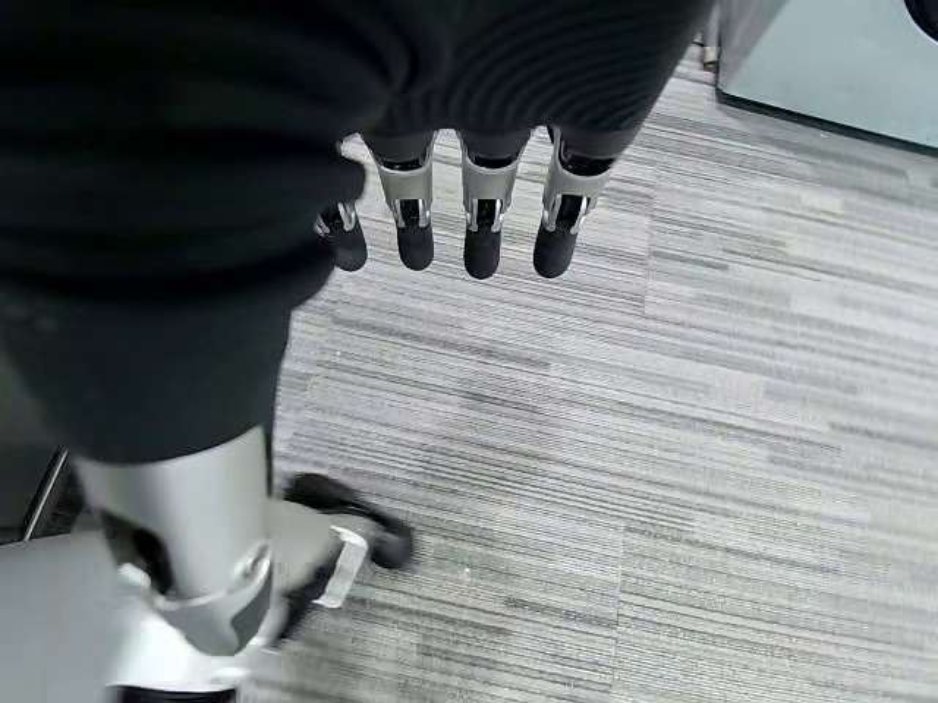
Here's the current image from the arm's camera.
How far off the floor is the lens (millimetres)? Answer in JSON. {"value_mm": 612}
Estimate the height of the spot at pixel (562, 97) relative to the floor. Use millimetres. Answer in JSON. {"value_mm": 563}
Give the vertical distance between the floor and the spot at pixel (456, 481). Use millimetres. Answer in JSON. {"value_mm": 0}
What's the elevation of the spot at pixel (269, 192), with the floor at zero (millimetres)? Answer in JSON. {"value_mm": 567}
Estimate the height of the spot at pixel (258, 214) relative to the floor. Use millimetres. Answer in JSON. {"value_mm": 566}
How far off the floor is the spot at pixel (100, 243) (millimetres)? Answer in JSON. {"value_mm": 570}
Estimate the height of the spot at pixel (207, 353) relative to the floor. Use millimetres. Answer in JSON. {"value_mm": 553}
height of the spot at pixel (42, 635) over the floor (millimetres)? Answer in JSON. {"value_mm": 411}
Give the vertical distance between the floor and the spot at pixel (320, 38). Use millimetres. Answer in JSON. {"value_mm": 579}
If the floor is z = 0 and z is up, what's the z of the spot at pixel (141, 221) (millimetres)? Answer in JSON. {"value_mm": 571}
